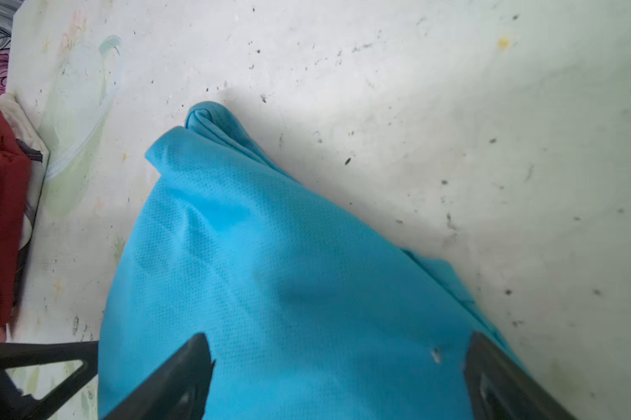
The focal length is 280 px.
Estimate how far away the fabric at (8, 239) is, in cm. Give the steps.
Real span ~ 24.0 cm
Opposite edges: (5, 119), (11, 312)
Span in the image = sqrt((11 - 5)**2 + (312 - 119)**2) = 193 px
Distance from the camera = focal length * real span / span in the image = 280 * 24.0 / 193 = 34.8 cm
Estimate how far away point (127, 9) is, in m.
0.28
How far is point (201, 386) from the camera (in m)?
0.09
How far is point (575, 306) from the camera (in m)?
0.09
